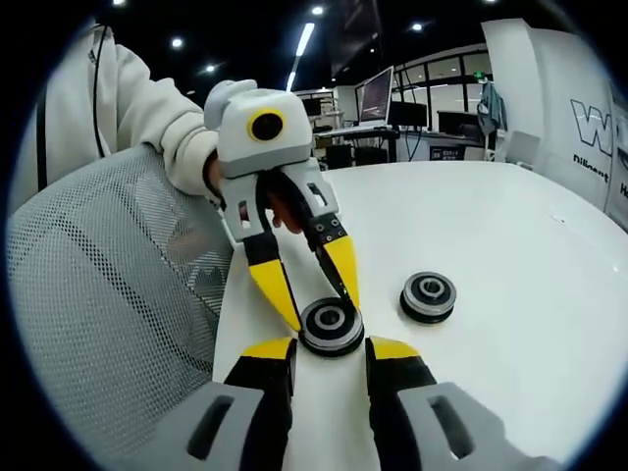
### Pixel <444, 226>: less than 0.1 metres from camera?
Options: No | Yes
No

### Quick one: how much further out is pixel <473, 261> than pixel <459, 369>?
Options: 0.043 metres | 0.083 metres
0.083 metres

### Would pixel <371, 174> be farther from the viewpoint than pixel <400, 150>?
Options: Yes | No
No

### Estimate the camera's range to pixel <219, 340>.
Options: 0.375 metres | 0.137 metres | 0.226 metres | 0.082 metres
0.137 metres

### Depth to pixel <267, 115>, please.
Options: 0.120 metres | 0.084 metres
0.120 metres

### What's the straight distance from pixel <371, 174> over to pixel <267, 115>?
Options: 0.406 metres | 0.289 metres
0.406 metres

